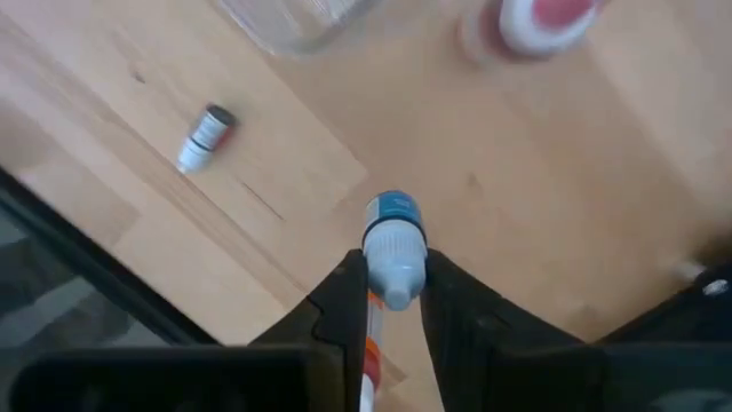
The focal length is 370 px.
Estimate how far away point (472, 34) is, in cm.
20.9
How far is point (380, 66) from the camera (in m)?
0.219
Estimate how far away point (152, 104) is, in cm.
23.7
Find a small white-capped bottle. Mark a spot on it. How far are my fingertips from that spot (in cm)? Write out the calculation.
Where the fingertips would meet: pixel (401, 269), depth ≈ 10.9 cm
Small white-capped bottle: pixel (395, 240), depth ≈ 9.6 cm
Ahead = object depth - fingertip depth = 9.6 - 10.9 = -1.3 cm
Right of the fingertips ≈ -0.3 cm
Down from the fingertips ≈ -1.0 cm
Straight-line distance = √(ahead² + right² + down²) = √((-1.3)² + (-0.3)² + (-1.0)²) = 1.7 cm
